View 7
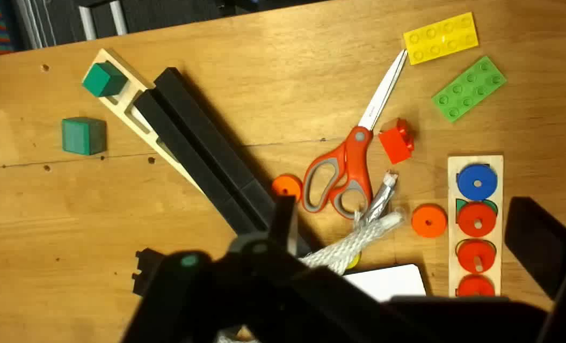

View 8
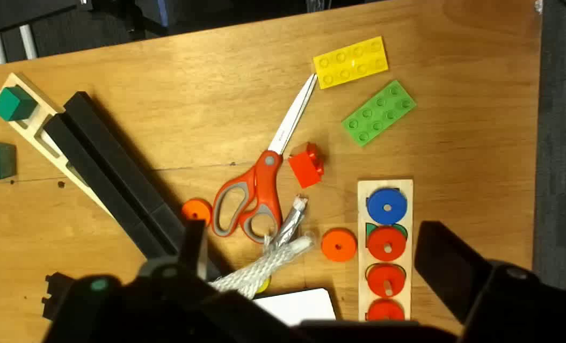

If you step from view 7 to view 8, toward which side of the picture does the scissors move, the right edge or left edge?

Left edge

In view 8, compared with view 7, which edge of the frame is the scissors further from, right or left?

Right

